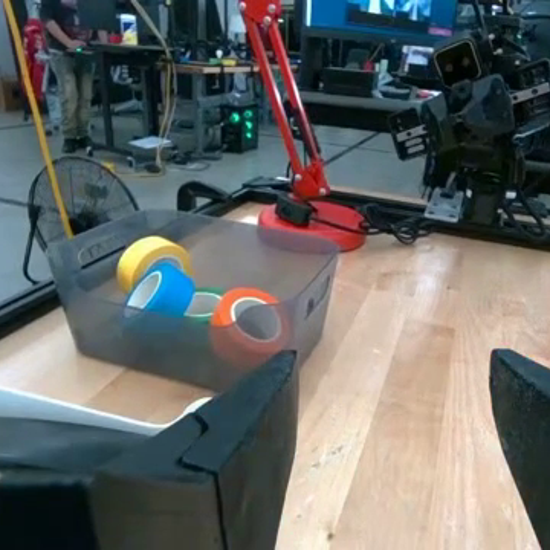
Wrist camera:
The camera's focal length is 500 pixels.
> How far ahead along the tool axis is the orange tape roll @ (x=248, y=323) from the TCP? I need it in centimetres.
19.6 centimetres
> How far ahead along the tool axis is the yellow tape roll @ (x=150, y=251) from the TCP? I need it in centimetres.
30.9 centimetres
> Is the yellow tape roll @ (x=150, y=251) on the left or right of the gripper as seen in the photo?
left
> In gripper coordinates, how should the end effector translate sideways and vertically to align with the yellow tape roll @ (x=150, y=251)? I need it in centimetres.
17.9 centimetres to the left; 6.6 centimetres down
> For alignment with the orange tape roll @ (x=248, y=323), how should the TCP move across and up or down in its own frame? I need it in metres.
0.074 metres to the left; 0.081 metres down
